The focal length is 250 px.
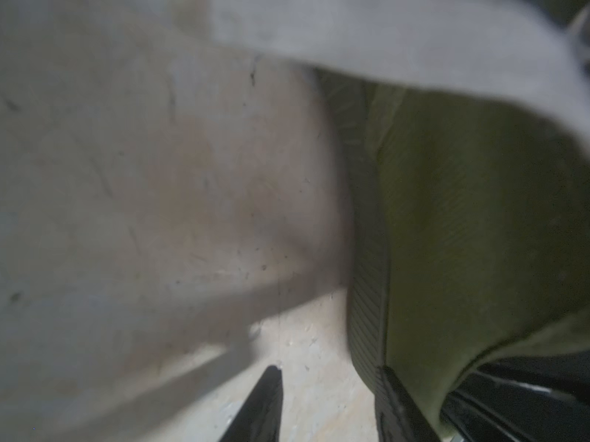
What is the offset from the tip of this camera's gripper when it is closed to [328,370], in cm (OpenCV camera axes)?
(0.7, 1.8, 3.3)

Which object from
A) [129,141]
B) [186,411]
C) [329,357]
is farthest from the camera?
[329,357]

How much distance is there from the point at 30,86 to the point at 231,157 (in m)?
0.04

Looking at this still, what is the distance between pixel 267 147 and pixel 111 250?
0.167 feet

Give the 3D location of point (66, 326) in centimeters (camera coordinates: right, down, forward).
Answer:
(-5.6, 2.5, 6.7)

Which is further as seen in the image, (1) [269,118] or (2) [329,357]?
(2) [329,357]

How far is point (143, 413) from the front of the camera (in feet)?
0.26

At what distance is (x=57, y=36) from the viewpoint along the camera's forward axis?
5.8 centimetres

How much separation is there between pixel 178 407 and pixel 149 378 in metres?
0.02

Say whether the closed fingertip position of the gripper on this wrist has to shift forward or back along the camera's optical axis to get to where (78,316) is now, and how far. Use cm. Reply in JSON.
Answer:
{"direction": "back", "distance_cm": 2.4}

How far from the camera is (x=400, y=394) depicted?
0.233 ft

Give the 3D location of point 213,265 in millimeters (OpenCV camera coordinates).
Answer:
(-26, 14, 84)

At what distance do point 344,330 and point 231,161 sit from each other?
97mm

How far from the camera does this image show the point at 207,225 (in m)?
0.08

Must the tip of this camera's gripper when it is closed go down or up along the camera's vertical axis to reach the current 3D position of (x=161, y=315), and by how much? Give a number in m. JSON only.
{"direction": "up", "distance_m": 0.028}

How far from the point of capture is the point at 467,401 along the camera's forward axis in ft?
0.24

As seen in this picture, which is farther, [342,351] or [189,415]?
[342,351]

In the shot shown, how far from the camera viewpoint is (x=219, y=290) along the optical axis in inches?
3.40

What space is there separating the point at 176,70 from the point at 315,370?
12.4 cm

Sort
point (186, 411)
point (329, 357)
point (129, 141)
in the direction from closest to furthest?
point (129, 141) → point (186, 411) → point (329, 357)

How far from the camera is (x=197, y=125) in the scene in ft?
0.24

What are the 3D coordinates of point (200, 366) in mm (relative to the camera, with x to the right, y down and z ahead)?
(-32, 47, 88)

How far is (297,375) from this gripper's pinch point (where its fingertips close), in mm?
27

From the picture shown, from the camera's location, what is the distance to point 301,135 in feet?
0.30

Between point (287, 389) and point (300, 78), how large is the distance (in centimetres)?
12.1

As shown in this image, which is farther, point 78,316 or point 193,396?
point 193,396

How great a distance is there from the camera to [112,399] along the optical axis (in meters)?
0.07
